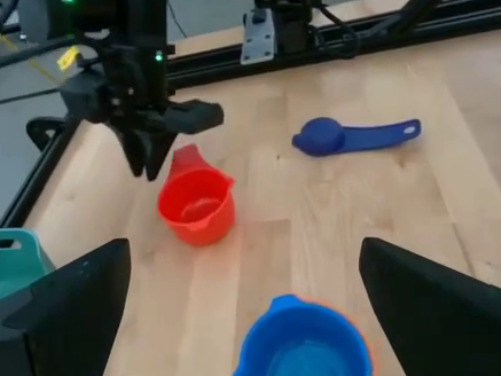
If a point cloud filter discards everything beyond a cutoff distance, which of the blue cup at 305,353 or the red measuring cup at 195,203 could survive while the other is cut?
the blue cup
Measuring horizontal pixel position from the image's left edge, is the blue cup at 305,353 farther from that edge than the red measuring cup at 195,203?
yes
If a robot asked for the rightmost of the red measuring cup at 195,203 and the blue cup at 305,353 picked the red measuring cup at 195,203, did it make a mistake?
yes
